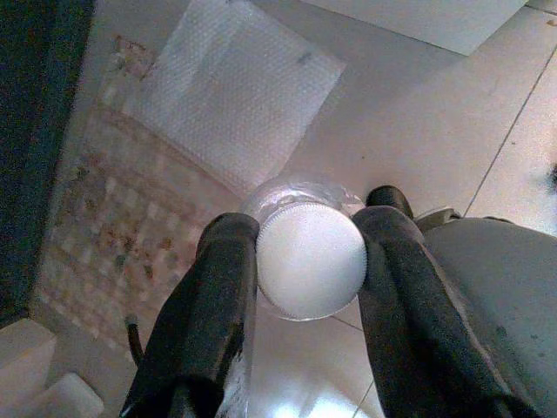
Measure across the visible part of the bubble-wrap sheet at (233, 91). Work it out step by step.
Real span ≈ 30.0 cm
Opposite edges: (165, 47), (302, 136)
Apparent span = √((302 − 165)² + (136 − 47)²) = 163 px
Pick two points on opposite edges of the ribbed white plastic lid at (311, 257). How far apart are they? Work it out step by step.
Real span ≈ 3.0 cm
Opposite edges: (311, 203), (311, 318)
Apparent span = 318 − 203 = 115 px
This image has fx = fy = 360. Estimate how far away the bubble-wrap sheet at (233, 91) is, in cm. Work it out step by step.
Depth = focal length × real span / apparent span = 360 × 30.0 / 163 = 66.3 cm
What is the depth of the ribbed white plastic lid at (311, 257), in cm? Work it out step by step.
Depth = focal length × real span / apparent span = 360 × 3.0 / 115 = 9.4 cm
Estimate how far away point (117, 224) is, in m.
0.755
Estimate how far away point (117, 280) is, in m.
0.784
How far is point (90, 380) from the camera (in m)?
0.847
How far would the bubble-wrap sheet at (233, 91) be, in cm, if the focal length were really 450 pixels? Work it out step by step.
Depth = focal length × real span / apparent span = 450 × 30.0 / 163 = 82.8 cm
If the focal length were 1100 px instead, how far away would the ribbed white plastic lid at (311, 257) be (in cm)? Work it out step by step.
Depth = focal length × real span / apparent span = 1100 × 3.0 / 115 = 28.7 cm
